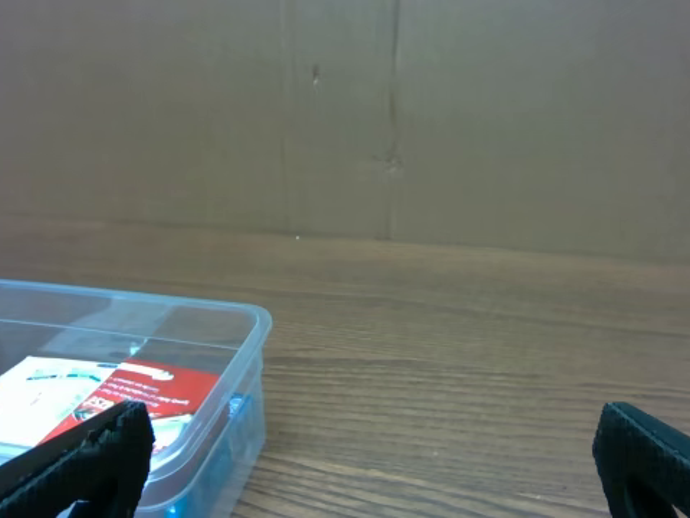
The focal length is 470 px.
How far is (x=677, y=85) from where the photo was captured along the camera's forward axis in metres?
0.496

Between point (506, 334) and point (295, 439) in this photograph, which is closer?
point (295, 439)

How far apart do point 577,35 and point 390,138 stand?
240 millimetres

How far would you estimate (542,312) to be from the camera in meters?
0.468

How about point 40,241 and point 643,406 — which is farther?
point 40,241

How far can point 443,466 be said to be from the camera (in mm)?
305

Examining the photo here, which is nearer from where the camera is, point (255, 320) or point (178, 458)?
point (178, 458)

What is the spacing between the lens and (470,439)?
0.325 metres

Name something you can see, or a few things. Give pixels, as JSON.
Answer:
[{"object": "red box", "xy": [127, 396]}]

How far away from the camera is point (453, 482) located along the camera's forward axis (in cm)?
29.4

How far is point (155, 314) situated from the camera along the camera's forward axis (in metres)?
0.329

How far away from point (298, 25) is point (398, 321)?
37.8cm

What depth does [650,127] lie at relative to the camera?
1.699 feet

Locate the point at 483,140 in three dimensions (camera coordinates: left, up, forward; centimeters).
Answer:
(-17.2, 14.7, 56.9)

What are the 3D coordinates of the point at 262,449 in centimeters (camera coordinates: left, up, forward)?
(5.7, -13.2, 32.6)

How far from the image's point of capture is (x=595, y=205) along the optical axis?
0.567 m

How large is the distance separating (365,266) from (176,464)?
394 millimetres

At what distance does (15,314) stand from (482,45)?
1.725ft
